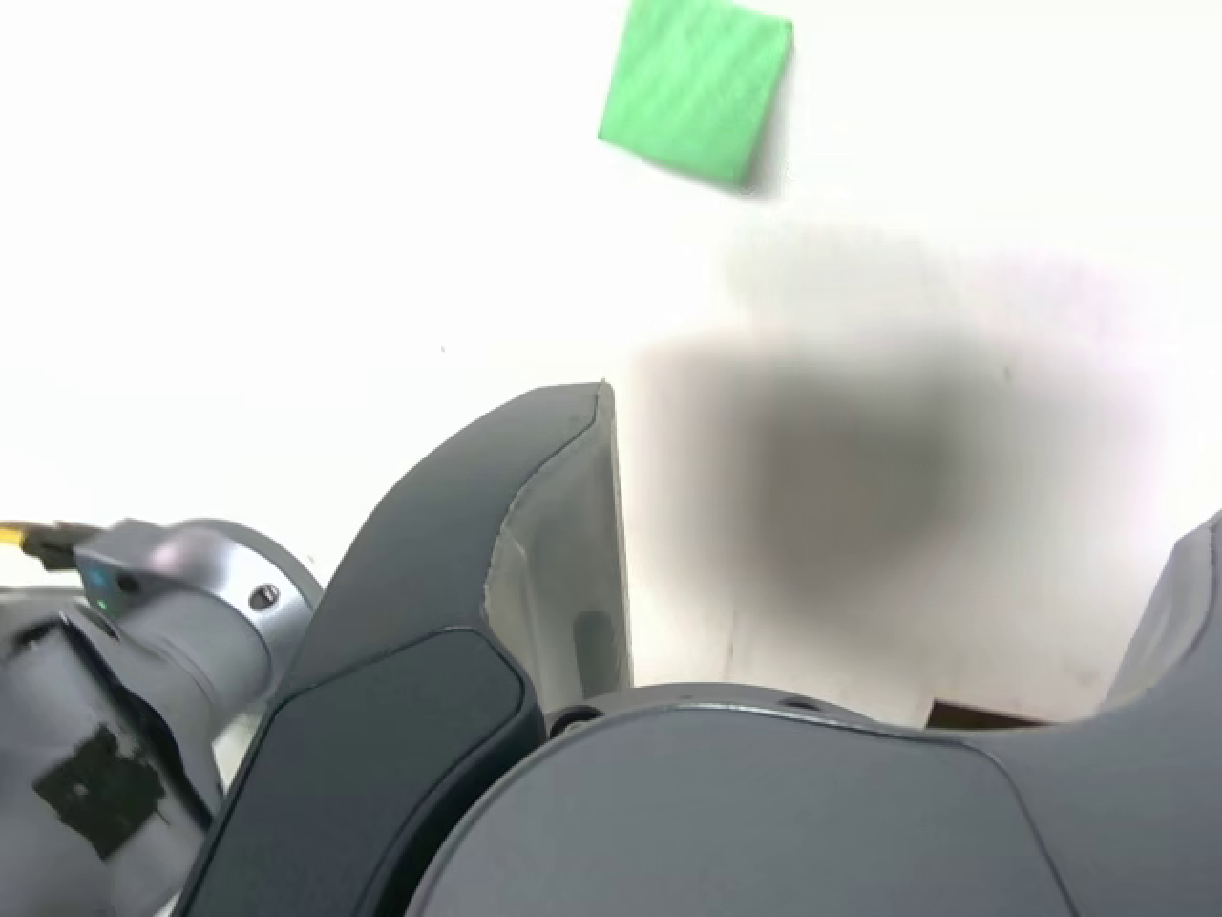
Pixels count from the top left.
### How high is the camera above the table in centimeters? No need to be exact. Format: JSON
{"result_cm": 24}

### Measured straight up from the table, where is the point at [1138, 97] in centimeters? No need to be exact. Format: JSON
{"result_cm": 0}

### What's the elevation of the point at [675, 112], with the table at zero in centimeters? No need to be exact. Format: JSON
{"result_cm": 4}

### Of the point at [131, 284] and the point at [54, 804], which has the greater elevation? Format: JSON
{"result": "point at [54, 804]"}

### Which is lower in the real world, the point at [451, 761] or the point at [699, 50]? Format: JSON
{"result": "point at [699, 50]"}

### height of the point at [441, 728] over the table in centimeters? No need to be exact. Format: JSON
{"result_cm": 20}

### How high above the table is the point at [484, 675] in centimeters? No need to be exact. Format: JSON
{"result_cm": 19}

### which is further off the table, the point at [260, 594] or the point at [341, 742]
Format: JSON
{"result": "point at [341, 742]"}

